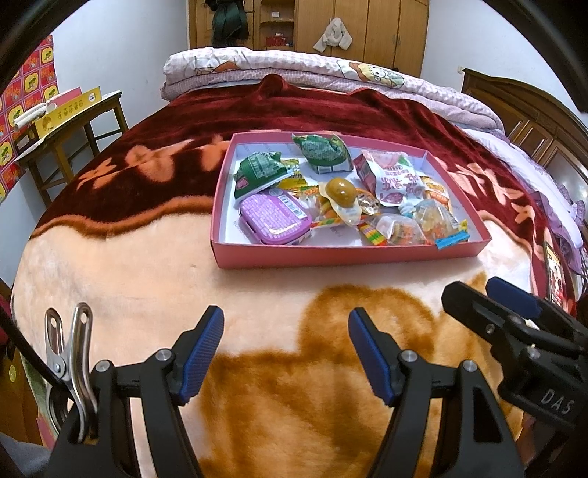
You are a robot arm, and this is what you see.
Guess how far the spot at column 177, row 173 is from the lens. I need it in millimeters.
238mm
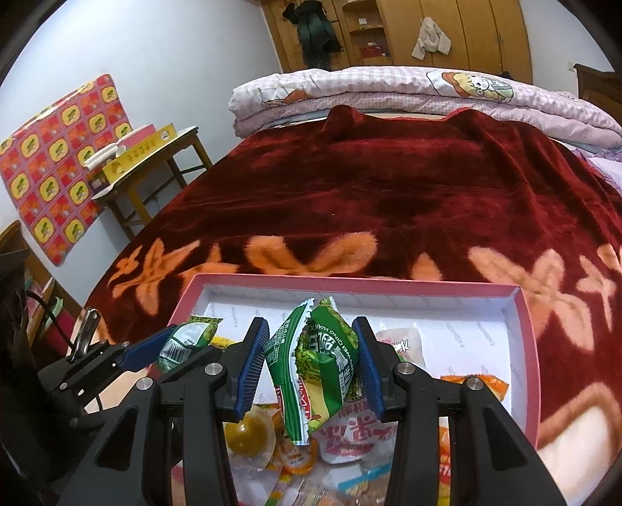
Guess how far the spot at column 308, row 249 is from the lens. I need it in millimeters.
241mm
